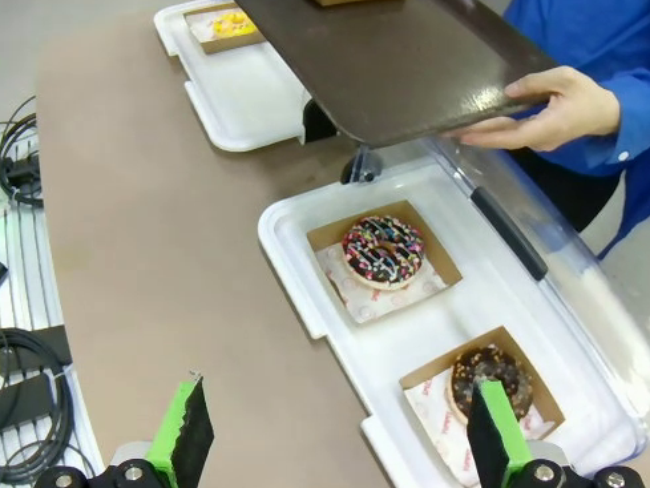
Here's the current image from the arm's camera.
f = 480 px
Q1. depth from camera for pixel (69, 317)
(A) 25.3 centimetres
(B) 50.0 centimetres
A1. (B) 50.0 centimetres

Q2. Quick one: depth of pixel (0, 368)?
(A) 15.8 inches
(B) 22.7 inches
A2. (B) 22.7 inches

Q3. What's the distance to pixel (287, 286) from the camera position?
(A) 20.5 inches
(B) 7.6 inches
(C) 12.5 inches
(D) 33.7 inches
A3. (A) 20.5 inches

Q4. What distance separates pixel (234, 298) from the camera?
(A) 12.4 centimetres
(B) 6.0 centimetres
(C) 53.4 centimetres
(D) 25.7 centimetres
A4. (C) 53.4 centimetres

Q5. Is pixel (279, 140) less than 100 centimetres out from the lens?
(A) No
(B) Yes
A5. (B) Yes

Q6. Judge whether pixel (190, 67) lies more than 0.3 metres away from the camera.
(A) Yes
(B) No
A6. (A) Yes

